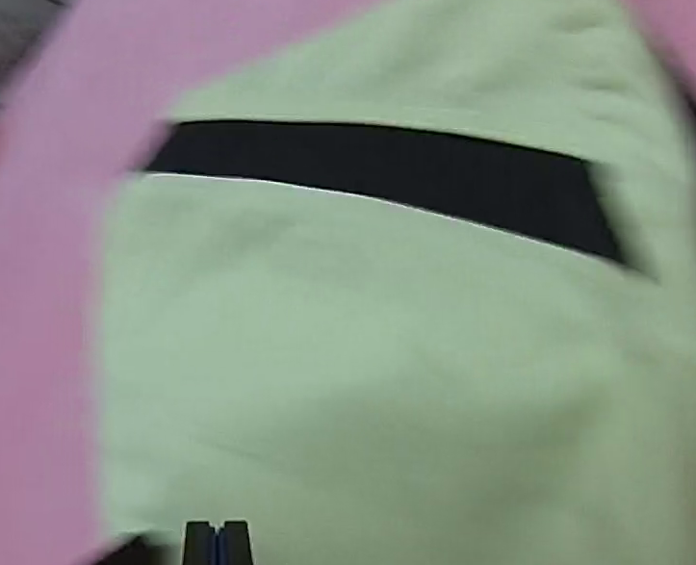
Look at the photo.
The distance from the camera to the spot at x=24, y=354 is 51.4 cm.
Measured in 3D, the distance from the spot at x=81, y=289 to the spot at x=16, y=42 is 199.4 cm.
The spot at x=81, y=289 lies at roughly 45.8 cm from the camera.
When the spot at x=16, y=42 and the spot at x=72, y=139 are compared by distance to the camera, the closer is the spot at x=72, y=139.
